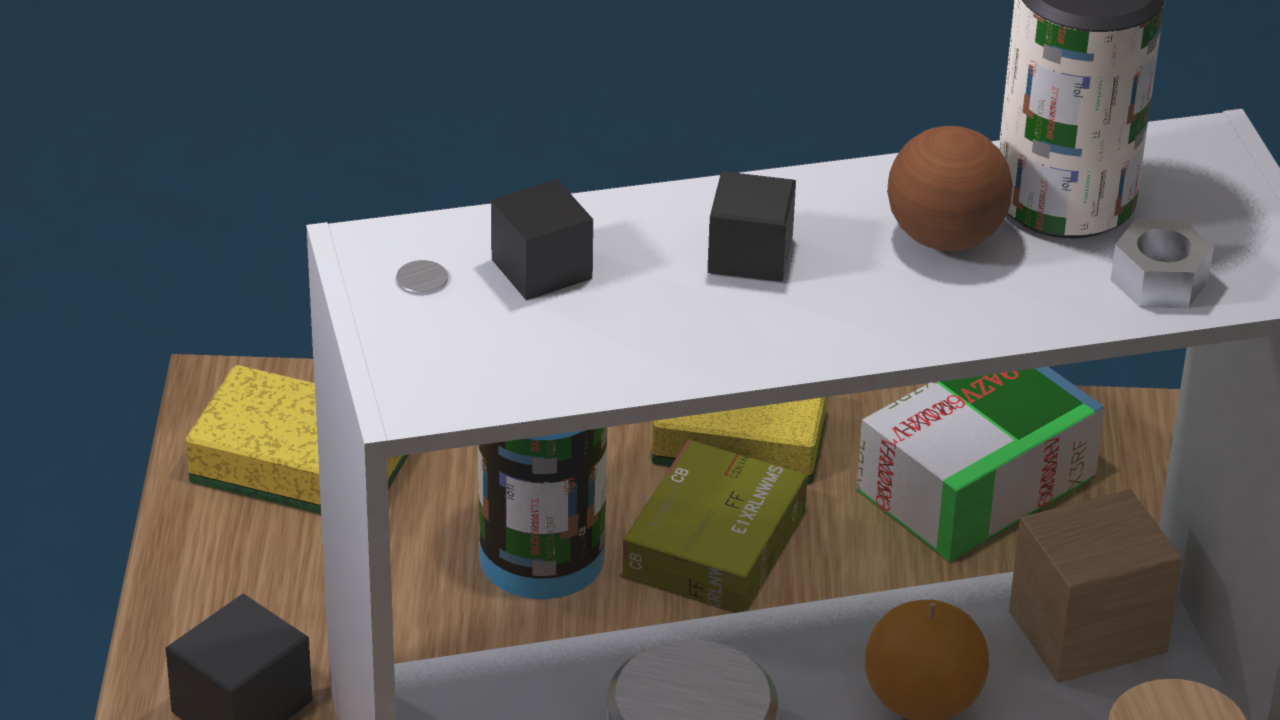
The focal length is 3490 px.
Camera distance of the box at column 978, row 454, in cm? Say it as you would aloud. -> One hundred eighty-six centimetres.
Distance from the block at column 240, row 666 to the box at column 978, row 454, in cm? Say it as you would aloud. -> Forty-one centimetres.
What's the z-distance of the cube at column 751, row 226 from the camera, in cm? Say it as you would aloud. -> One hundred fifty-six centimetres.
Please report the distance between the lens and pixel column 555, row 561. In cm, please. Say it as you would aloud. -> One hundred eighty-three centimetres.
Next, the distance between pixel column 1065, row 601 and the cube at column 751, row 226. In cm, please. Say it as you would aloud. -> Thirty-one centimetres.
